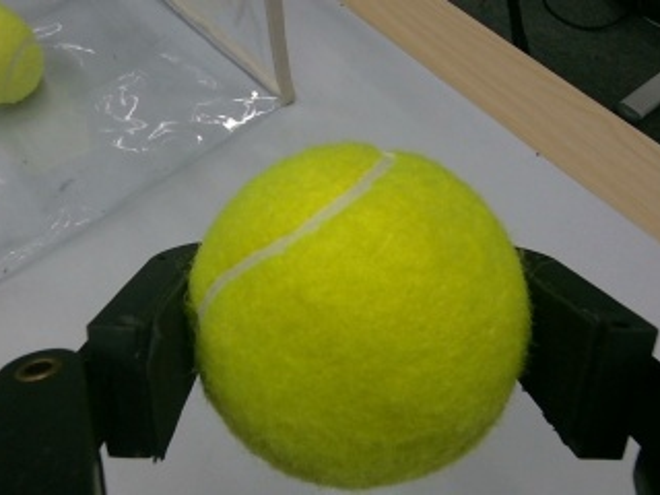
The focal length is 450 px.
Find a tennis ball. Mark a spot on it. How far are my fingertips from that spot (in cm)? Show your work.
Where the fingertips would meet: at (345, 273), depth ≈ 11.2 cm
Tennis ball: at (361, 306), depth ≈ 6.6 cm
Ahead = object depth − fingertip depth = 6.6 − 11.2 = -4.6 cm
Right of the fingertips ≈ -0.1 cm
Down from the fingertips ≈ 0.2 cm
Total distance = √(ahead² + right² + down²) = √((-4.6)² + (-0.1)² + 0.2²) = 4.6 cm
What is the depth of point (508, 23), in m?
1.321
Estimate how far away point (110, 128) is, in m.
0.308
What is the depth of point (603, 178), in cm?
31.5
